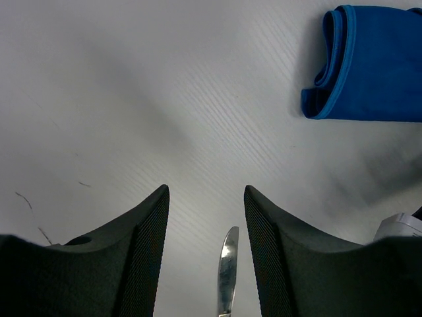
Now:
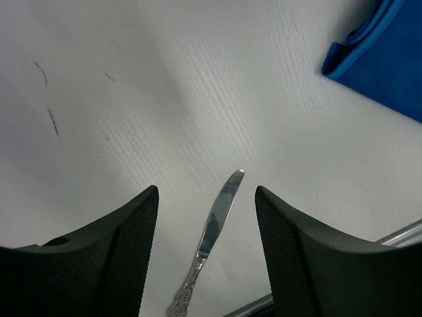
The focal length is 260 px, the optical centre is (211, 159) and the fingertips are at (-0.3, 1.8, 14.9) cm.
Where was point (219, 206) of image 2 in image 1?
[224, 264]
